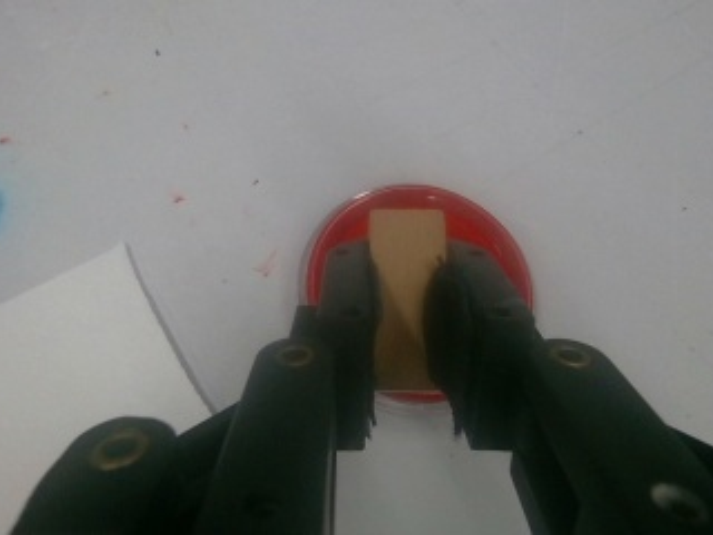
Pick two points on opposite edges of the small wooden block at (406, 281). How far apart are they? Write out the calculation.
Physical span ≈ 3.7 cm
Edge pixels: (406, 210), (406, 388)
Apparent span = 388 − 210 = 178 px
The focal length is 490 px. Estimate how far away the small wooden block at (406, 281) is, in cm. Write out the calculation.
Depth = focal length × physical span ÷ apparent span = 490 × 3.7 ÷ 178 = 10.2 cm
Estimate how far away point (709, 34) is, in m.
0.25
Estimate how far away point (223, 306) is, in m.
0.17
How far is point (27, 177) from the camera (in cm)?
17.9
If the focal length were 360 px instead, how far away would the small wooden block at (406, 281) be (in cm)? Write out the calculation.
Depth = focal length × physical span ÷ apparent span = 360 × 3.7 ÷ 178 = 7.5 cm
